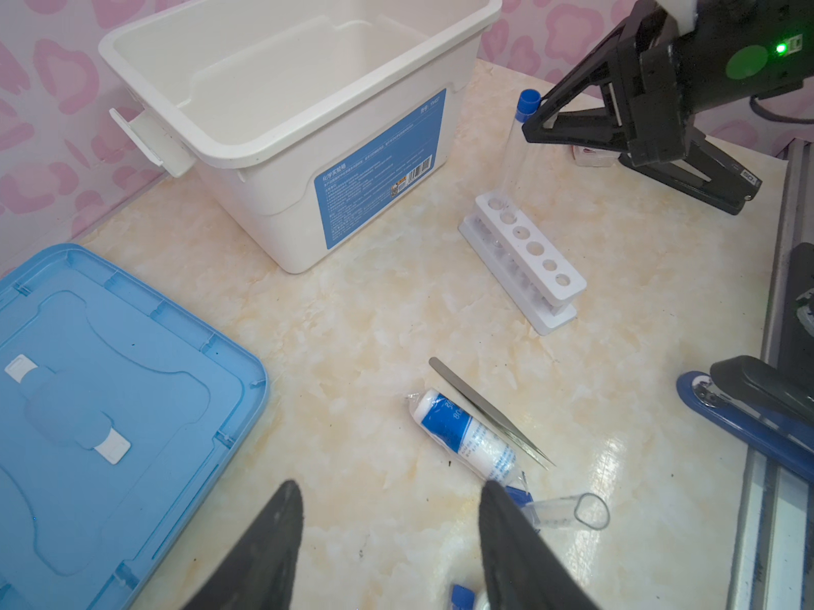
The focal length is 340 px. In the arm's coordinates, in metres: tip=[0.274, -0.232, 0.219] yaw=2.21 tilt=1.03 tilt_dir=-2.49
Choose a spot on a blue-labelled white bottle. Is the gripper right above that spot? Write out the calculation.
Blue-labelled white bottle: pixel (466, 432)
Where the gripper would land: (389, 522)
Offset right in the picture ~ 0.064 m
Offset up in the picture ~ 0.057 m
Picture right, in the arm's axes = (cos(yaw), sin(yaw)) = (cos(2.21), sin(2.21)) = (-0.597, 0.803)
Picture up, in the arm's axes = (-sin(yaw), cos(yaw)) = (-0.803, -0.597)
Move = offset right * picture right + offset up * picture up = 0.064 * (-0.597, 0.803) + 0.057 * (-0.803, -0.597) = (-0.084, 0.017) m
New position = tip + move = (0.274, -0.232) + (-0.084, 0.017) = (0.190, -0.215) m
Length of the move = sqrt((-0.084)**2 + 0.017**2) = 0.086 m
Lined up (within 0.02 m)? 0.086 >= 0.02, so no
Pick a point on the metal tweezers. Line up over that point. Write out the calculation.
Metal tweezers: pixel (488, 409)
Where the gripper would land: (389, 522)
Offset right in the picture ~ 0.090 m
Offset up in the picture ~ 0.080 m
Picture right, in the arm's axes = (cos(yaw), sin(yaw)) = (cos(2.21), sin(2.21)) = (-0.597, 0.803)
Picture up, in the arm's axes = (-sin(yaw), cos(yaw)) = (-0.803, -0.597)
Move = offset right * picture right + offset up * picture up = 0.090 * (-0.597, 0.803) + 0.080 * (-0.803, -0.597) = (-0.118, 0.025) m
New position = tip + move = (0.274, -0.232) + (-0.118, 0.025) = (0.156, -0.207) m
Length of the move = sqrt((-0.118)**2 + 0.025**2) = 0.121 m
Lined up before moving (within 0.02 m)? 0.121 >= 0.02, so no
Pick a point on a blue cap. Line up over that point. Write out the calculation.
Blue cap: pixel (528, 102)
Where the gripper would land: (389, 522)
Offset right in the picture ~ 0.115 m
Offset up in the picture ~ 0.260 m
Picture right, in the arm's axes = (cos(yaw), sin(yaw)) = (cos(2.21), sin(2.21)) = (-0.597, 0.803)
Picture up, in the arm's axes = (-sin(yaw), cos(yaw)) = (-0.803, -0.597)
Move = offset right * picture right + offset up * picture up = 0.115 * (-0.597, 0.803) + 0.260 * (-0.803, -0.597) = (-0.277, -0.063) m
New position = tip + move = (0.274, -0.232) + (-0.277, -0.063) = (-0.003, -0.295) m
Length of the move = sqrt((-0.277)**2 + (-0.063)**2) = 0.284 m
Lined up before moving (within 0.02 m)? 0.284 >= 0.02, so no
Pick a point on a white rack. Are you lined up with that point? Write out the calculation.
White rack: pixel (530, 258)
Where the gripper would land: (389, 522)
Offset right in the picture ~ 0.142 m
Offset up in the picture ~ 0.206 m
Picture right, in the arm's axes = (cos(yaw), sin(yaw)) = (cos(2.21), sin(2.21)) = (-0.597, 0.803)
Picture up, in the arm's axes = (-sin(yaw), cos(yaw)) = (-0.803, -0.597)
Move = offset right * picture right + offset up * picture up = 0.142 * (-0.597, 0.803) + 0.206 * (-0.803, -0.597) = (-0.250, -0.009) m
New position = tip + move = (0.274, -0.232) + (-0.250, -0.009) = (0.024, -0.241) m
Length of the move = sqrt((-0.250)**2 + (-0.009)**2) = 0.250 m
Lined up (within 0.02 m)? 0.250 >= 0.02, so no
